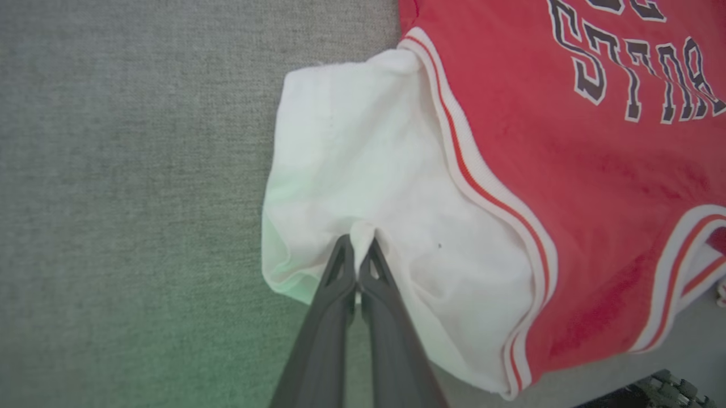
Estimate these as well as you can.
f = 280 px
For this image, is the crumpled white short sleeve at (351, 158) less than 4 centimeters away from the camera? (yes/no)
No.
Depth reading at point (66, 122) (cm)?
That's 9.7 centimeters.
i need the depth for point (215, 153)
I need it in cm.
10.5 centimeters or so.
Which of the two, point (610, 332) or point (190, 250), is further from the camera?
Looks like point (610, 332).
I need to know: is point (153, 371) nearer the camera than point (291, 62) is? (yes/no)
Yes.
Roughly how far is the crumpled white short sleeve at (351, 158) from point (190, 250) in the actual scene (cm)?
approx 6.7 centimeters
